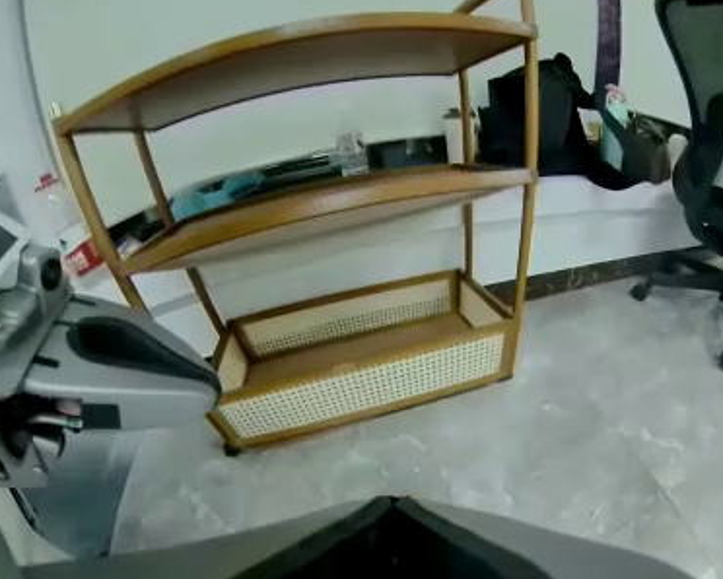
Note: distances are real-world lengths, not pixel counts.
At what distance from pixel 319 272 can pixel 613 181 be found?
83.7cm

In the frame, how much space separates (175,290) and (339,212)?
1.778ft

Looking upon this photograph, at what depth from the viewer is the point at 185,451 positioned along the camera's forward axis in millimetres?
632

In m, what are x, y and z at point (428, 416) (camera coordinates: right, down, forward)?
(0.149, 0.283, 0.598)

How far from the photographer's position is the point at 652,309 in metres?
0.750

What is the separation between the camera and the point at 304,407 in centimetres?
54.2

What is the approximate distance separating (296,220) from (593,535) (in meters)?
0.699

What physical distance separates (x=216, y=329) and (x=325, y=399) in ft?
1.228

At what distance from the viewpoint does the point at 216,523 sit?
456 millimetres

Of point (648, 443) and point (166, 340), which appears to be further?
point (648, 443)

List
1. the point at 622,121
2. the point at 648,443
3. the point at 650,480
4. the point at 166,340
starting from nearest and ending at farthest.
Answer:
1. the point at 166,340
2. the point at 650,480
3. the point at 648,443
4. the point at 622,121

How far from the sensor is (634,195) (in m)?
0.753

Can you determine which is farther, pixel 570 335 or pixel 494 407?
pixel 570 335

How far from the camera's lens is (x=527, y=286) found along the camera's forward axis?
88.0 cm

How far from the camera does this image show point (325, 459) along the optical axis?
21.83 inches

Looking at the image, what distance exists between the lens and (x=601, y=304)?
829mm

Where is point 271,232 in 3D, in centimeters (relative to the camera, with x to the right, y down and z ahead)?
(-12.2, -8.0, 40.0)
